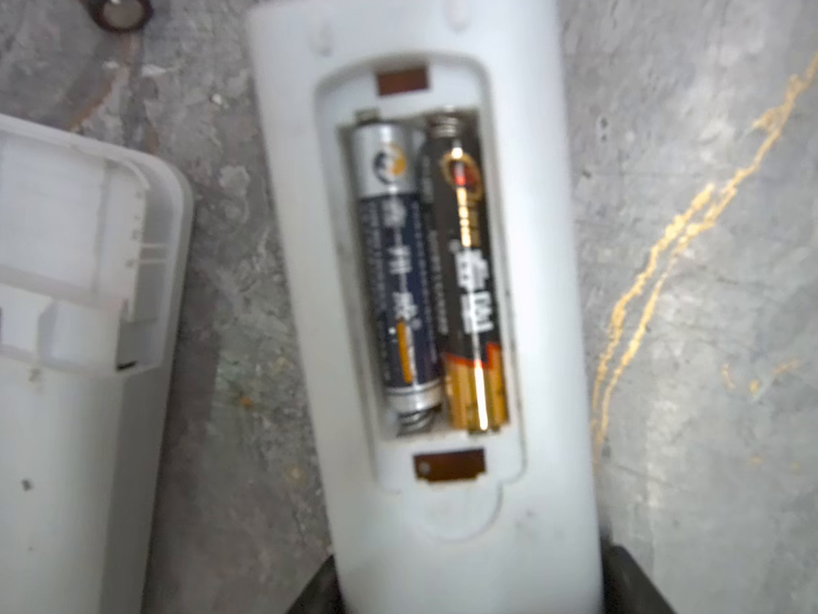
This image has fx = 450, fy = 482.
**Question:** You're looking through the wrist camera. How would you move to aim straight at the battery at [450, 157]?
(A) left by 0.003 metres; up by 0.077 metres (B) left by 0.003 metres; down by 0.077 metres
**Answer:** (A) left by 0.003 metres; up by 0.077 metres

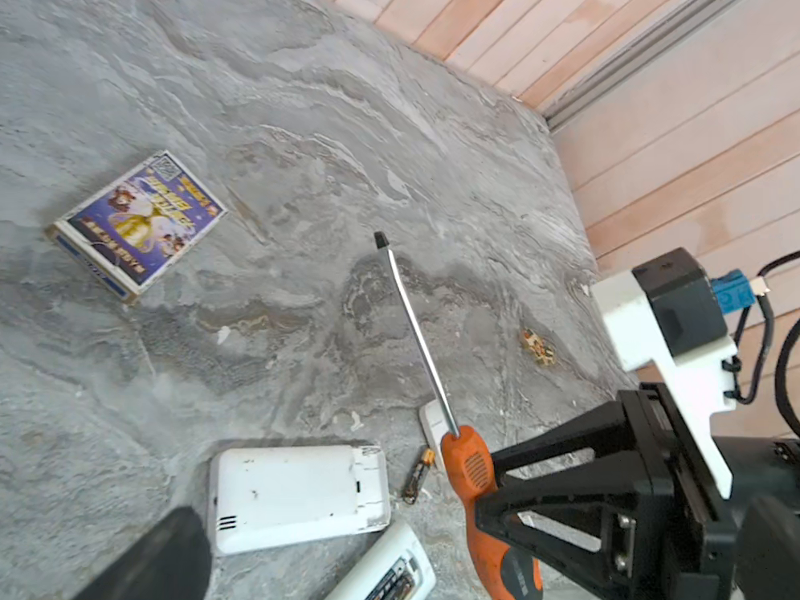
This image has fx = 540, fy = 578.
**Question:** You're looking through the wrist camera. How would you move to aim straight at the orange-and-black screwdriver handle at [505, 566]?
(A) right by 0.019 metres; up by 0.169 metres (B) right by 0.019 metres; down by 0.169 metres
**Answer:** (B) right by 0.019 metres; down by 0.169 metres

